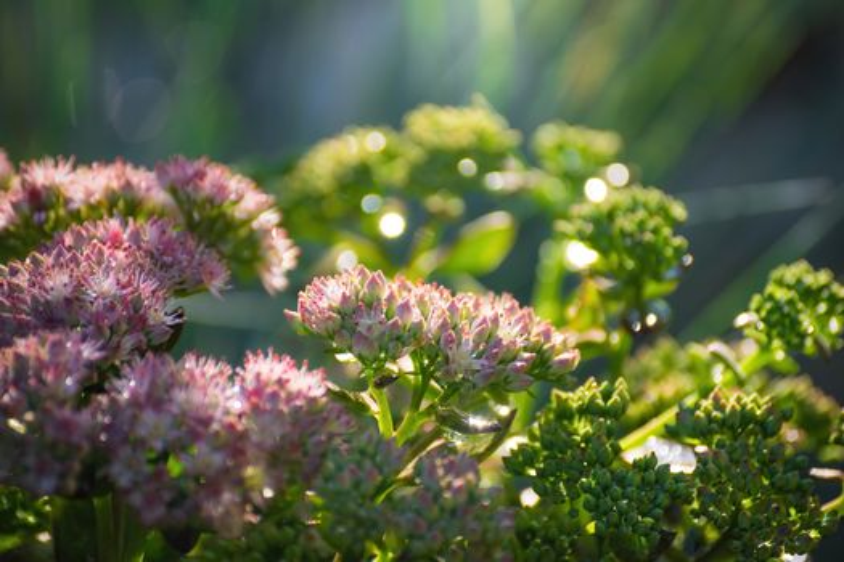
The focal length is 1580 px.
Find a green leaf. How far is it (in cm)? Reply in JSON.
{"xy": [481, 244], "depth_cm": 49.0}
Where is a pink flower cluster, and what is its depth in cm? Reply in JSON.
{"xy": [436, 328], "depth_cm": 34.4}
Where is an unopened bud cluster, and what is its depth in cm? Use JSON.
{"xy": [798, 310], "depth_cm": 38.7}
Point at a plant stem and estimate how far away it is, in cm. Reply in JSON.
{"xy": [413, 407], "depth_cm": 35.1}
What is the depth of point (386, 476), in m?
0.32
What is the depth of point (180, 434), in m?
0.30
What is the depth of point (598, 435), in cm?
35.4
